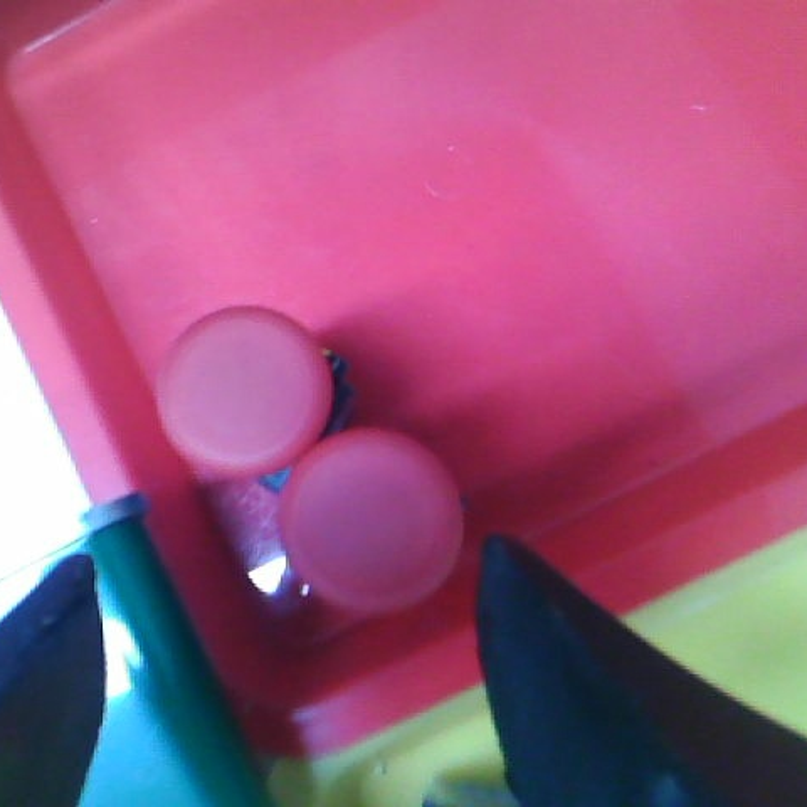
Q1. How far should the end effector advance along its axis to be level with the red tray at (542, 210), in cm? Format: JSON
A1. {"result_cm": 15.6}

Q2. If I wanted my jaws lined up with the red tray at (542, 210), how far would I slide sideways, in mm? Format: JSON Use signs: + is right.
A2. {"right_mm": 75}

